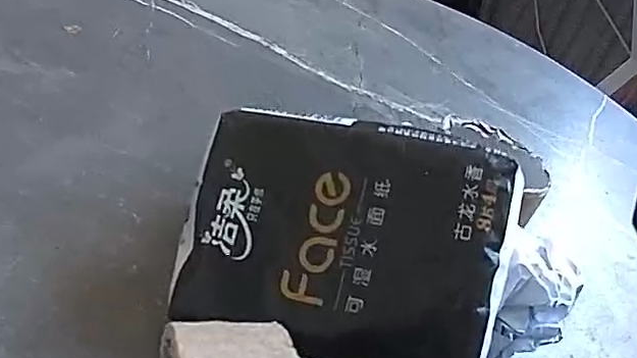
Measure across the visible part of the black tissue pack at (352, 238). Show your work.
Actual size ≈ 7.3 cm
Endpoints: (195, 200), (505, 275)
Size in pixels = √((505 - 195)² + (275 - 200)²) = 319 px
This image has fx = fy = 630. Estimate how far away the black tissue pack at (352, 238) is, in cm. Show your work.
Depth = focal length · actual size / size in pixels = 630 · 7.3 / 319 = 14.4 cm
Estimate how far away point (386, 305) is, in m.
0.13
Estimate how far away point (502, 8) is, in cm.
155.9
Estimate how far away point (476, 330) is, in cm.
12.5
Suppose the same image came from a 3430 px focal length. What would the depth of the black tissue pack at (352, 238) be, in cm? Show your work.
Depth = focal length · actual size / size in pixels = 3430 · 7.3 / 319 = 78.5 cm
